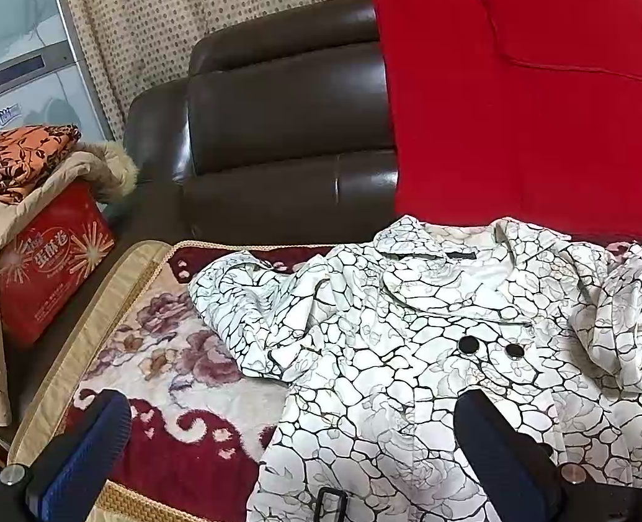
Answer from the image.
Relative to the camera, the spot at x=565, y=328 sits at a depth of 38cm.
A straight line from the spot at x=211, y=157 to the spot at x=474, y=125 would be 56cm long.
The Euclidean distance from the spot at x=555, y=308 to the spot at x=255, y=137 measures 64cm.
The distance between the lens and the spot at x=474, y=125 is 61cm.
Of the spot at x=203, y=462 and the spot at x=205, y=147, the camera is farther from the spot at x=205, y=147.
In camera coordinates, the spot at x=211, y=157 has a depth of 82cm.
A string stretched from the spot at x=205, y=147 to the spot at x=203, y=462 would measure 69cm.
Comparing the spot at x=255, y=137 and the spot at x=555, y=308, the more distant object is the spot at x=255, y=137.
